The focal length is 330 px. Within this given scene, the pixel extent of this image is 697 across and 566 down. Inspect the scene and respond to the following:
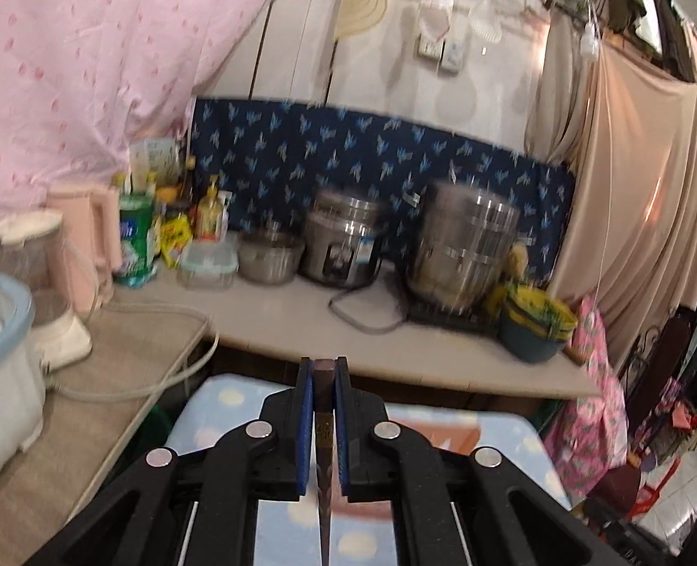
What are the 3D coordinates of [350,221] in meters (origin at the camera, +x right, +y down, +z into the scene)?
(0.007, -0.162, 0.851)

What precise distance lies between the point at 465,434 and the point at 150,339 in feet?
1.736

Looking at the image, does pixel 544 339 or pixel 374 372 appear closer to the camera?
pixel 374 372

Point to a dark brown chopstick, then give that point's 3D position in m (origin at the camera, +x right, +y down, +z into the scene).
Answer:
[323, 446], at (-0.008, 0.060, 0.110)

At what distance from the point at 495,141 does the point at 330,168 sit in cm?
66.8

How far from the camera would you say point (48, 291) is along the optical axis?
16.36 inches

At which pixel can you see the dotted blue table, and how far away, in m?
(227, 398), 0.514 m

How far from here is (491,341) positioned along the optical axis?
855 millimetres

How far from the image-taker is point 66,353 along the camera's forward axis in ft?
1.181

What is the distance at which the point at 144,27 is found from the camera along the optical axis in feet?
1.778

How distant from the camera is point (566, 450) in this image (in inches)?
30.34

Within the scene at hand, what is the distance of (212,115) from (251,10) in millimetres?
443

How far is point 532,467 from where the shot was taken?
18.64 inches

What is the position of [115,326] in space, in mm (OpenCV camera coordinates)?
(-432, 83, 492)

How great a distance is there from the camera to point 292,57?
987 mm

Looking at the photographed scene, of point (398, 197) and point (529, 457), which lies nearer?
point (529, 457)

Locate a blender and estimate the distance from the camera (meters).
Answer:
(52, 281), 0.427 meters

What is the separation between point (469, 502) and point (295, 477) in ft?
0.131

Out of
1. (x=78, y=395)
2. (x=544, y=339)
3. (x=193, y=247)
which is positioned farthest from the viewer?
(x=193, y=247)

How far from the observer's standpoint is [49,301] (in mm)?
396
